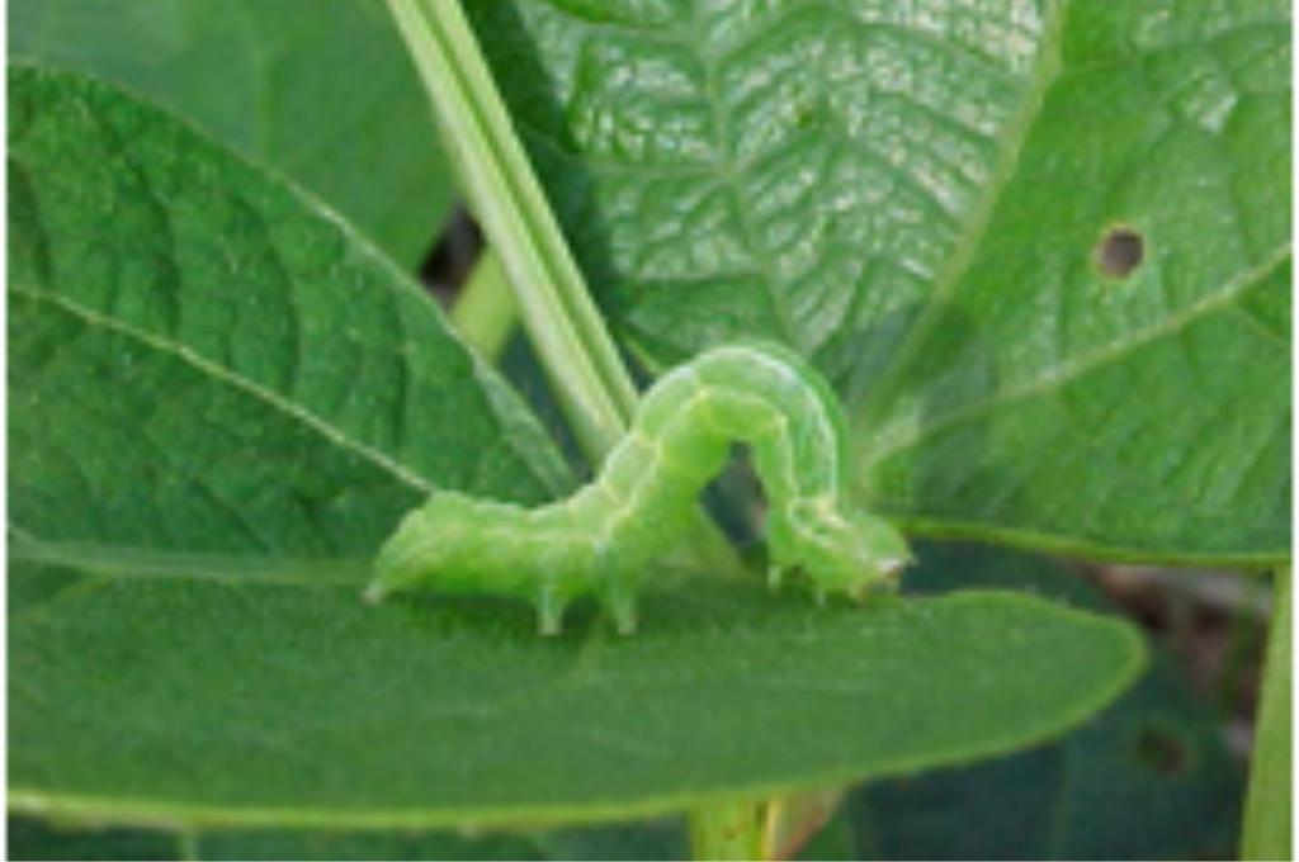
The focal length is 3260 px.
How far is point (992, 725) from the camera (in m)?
0.12
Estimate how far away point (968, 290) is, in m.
0.16
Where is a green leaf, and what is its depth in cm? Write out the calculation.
Position in the image: (508, 700)
Endpoints: (9, 707), (1132, 677)
Apparent span = sqrt((1132 - 9)^2 + (707 - 677)^2) = 1123 px
Physical span ≈ 4.3 cm
Distance = focal length * physical span / apparent span = 3260 * 4.3 / 1123 = 12.5 cm
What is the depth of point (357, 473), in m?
0.15
